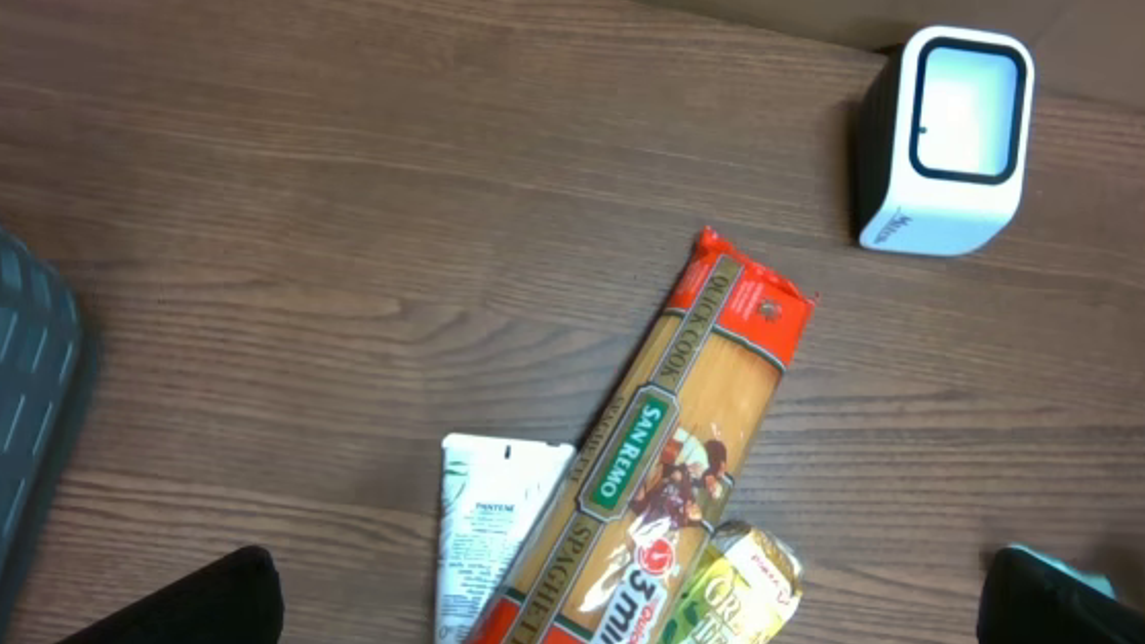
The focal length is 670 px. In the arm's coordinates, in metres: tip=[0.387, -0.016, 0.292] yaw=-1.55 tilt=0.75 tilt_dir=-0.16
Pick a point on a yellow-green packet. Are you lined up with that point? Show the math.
Yellow-green packet: at (737, 604)
Where the gripper would land, going straight down: (538, 553)
Error right in the image ≈ 0.103 m
Error up in the image ≈ -0.025 m
Image right, in the arm's axes = (cos(yaw), sin(yaw)) = (cos(-1.55), sin(-1.55)) = (0.021, -1.000)
Image up, in the arm's axes = (-sin(yaw), cos(yaw)) = (1.000, 0.021)
Move = error right × image right + error up × image up = 0.103 × (0.021, -1.000) + (-0.025) × (1.000, 0.021) = (-0.023, -0.104) m
New position = tip + move = (0.387, -0.016) + (-0.023, -0.104) = (0.364, -0.120) m
Distance to move = √((-0.023)² + (-0.104)²) = 0.107 m
Lined up (within 0.02 m)? 0.107 ≥ 0.02, so no
